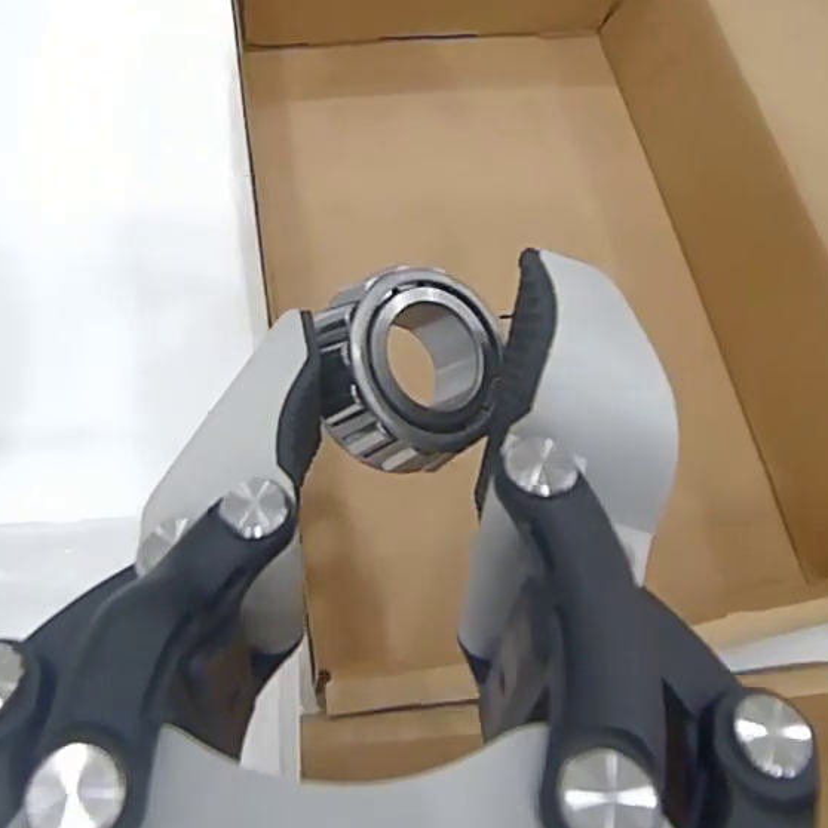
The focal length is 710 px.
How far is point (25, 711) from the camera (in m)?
0.068
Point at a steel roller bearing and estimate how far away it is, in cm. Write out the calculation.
Pixel: (393, 432)
Edges: (402, 267), (419, 471)
Span in pixels = sqrt((419 - 402)**2 + (471 - 267)**2) = 205 px
True span ~ 3.5 cm
Depth = focal length * true span / span in pixels = 710 * 3.5 / 205 = 12.1 cm
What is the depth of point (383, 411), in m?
0.118
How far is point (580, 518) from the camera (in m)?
0.080
